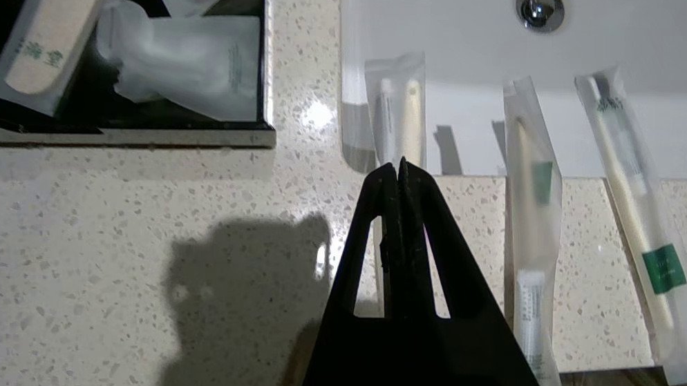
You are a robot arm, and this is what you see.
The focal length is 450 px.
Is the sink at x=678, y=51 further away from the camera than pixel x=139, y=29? Yes
